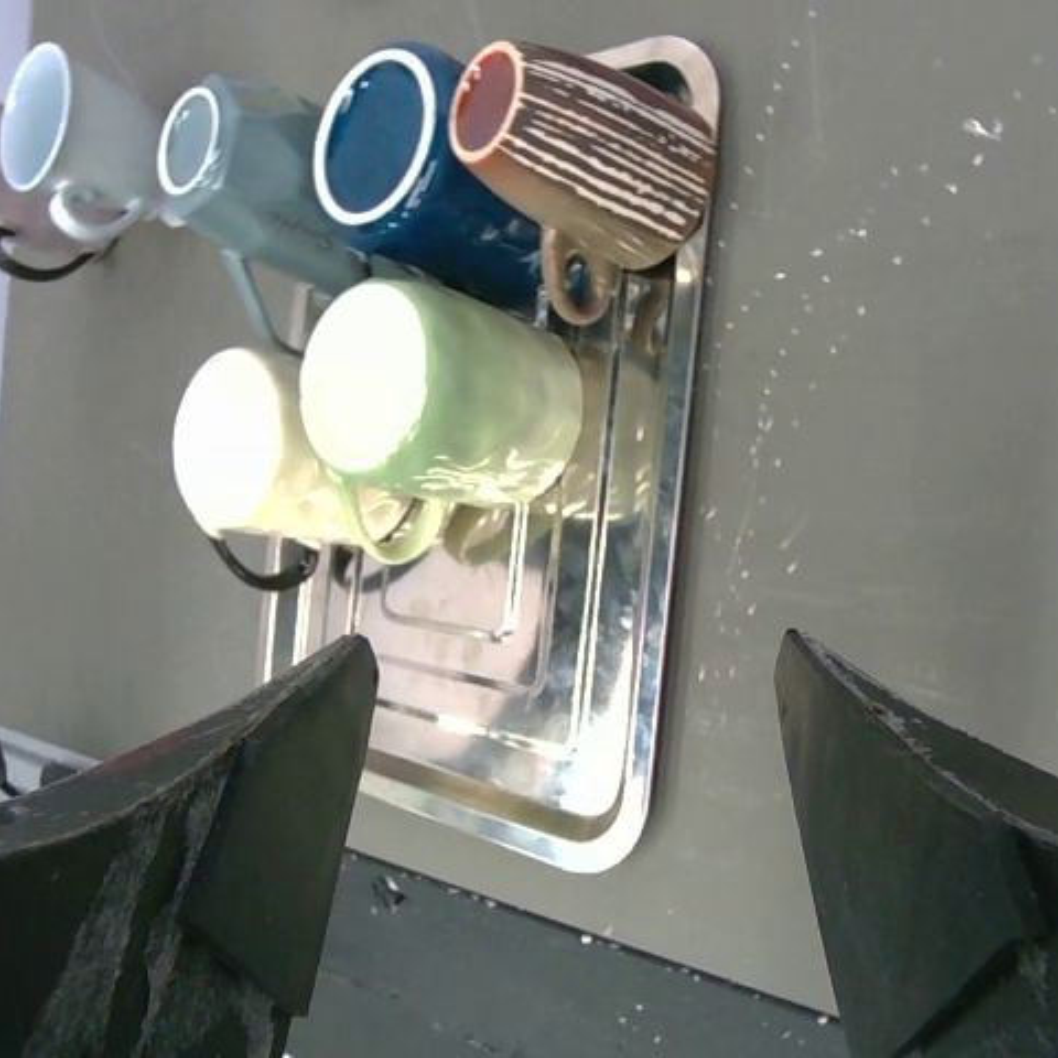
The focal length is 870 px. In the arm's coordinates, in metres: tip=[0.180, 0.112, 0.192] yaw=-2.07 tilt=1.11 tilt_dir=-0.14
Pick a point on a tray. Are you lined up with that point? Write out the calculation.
Tray: at (516, 638)
Spot straight below the gripper: (886, 648)
Error right in the picture ≈ -0.166 m
Error up in the picture ≈ 0.003 m
Picture right, in the arm's axes = (cos(yaw), sin(yaw)) = (cos(-2.07), sin(-2.07)) = (-0.479, -0.878)
Picture up, in the arm's axes = (-sin(yaw), cos(yaw)) = (0.878, -0.479)
Move = error right * picture right + error up * picture up = -0.166 * (-0.479, -0.878) + 0.003 * (0.878, -0.479) = (0.082, 0.144) m
New position = tip + move = (0.180, 0.112) + (0.082, 0.144) = (0.262, 0.256) m
Distance to move = sqrt(0.082^2 + 0.144^2) = 0.166 m
Lined up (within 0.02 m)? 0.166 >= 0.02, so no
